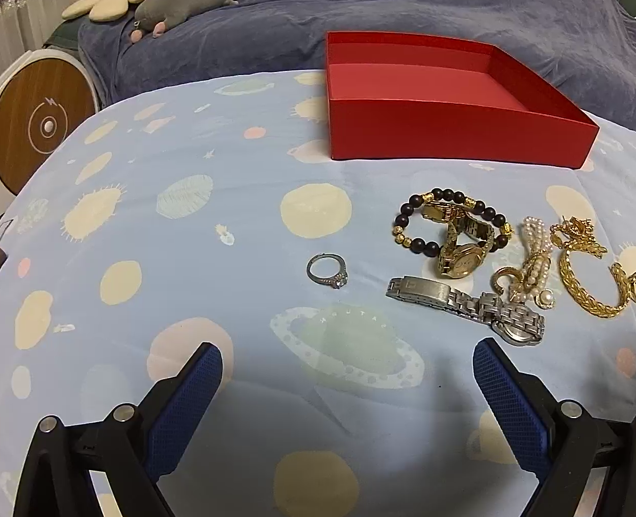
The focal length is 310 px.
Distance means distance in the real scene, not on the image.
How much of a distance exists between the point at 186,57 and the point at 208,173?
0.79 metres

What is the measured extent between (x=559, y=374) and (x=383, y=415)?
0.09 metres

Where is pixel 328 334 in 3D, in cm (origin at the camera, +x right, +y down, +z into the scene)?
(0.5, 3.5, 14.4)

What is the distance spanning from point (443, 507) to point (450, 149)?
0.23 m

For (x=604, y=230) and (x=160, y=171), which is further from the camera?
(x=160, y=171)

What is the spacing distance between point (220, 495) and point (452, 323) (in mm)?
133

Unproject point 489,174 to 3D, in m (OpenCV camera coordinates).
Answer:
(0.128, -0.064, 0.207)

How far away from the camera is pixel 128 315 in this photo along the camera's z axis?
0.514 feet

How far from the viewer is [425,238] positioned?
175mm

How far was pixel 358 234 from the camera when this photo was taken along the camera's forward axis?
0.592ft

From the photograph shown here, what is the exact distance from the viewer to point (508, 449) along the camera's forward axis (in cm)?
9.9

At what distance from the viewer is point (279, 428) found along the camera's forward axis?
118mm

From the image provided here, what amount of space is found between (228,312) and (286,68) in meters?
0.79

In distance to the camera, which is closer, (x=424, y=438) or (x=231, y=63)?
(x=424, y=438)

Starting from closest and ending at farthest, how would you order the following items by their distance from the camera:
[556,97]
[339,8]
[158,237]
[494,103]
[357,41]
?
[158,237] < [556,97] < [494,103] < [357,41] < [339,8]

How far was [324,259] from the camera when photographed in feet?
0.56

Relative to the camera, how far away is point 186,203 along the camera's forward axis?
210 mm

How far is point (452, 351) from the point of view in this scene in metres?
0.13

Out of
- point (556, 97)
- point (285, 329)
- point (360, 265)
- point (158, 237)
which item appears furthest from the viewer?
point (556, 97)

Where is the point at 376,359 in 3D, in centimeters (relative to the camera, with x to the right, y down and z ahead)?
(2.5, 4.5, 13.5)

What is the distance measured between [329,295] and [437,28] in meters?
0.81

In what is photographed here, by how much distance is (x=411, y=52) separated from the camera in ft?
1.12

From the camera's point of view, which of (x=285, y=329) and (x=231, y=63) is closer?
(x=285, y=329)
